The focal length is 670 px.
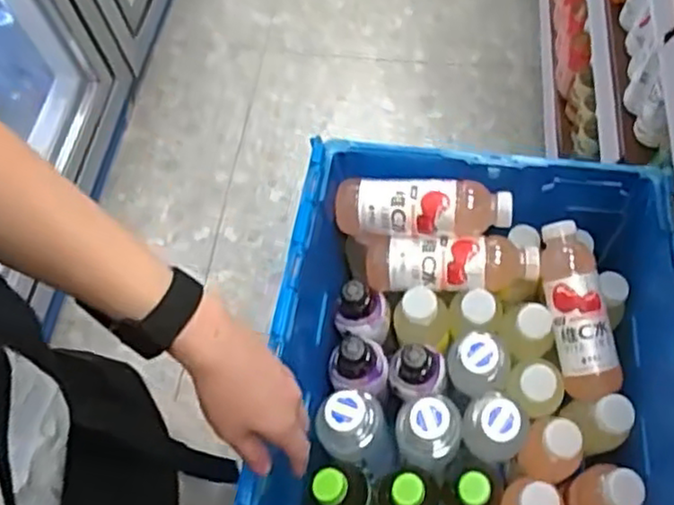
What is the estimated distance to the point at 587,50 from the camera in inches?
53.58

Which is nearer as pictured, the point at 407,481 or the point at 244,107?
the point at 407,481

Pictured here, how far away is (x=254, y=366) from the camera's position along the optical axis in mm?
511

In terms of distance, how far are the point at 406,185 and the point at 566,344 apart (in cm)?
25.5

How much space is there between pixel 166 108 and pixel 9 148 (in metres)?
1.451

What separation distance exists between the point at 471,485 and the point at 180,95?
1.434 meters

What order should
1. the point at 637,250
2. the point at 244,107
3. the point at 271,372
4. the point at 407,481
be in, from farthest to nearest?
the point at 244,107
the point at 637,250
the point at 407,481
the point at 271,372

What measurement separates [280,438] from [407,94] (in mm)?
1399

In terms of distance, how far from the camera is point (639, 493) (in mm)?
644

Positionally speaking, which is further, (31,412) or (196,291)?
(196,291)

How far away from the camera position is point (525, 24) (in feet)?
5.910

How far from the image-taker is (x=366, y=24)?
1.950 meters

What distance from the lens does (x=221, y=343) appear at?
0.493 m

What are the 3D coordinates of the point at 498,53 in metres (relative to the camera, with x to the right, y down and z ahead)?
(0.461, -0.564, 1.834)

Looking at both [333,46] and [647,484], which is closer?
[647,484]

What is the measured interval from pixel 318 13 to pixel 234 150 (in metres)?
0.542

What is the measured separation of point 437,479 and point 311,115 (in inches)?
48.97

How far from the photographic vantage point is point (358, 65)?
1865 millimetres

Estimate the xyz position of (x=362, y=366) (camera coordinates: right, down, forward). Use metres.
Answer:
(0.033, 0.125, 0.759)

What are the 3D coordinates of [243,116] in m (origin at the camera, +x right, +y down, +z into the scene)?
(-0.219, -0.344, 1.749)

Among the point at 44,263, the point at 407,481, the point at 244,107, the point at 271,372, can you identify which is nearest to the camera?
the point at 44,263

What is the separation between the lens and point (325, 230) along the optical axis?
2.686ft

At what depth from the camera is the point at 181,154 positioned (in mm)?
1792
